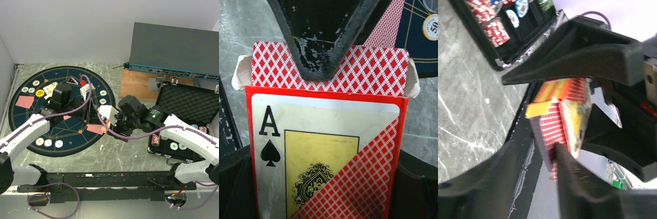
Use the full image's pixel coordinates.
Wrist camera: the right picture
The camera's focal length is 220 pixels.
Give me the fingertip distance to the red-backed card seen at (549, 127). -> About 25 mm from the red-backed card seen at (549, 127).
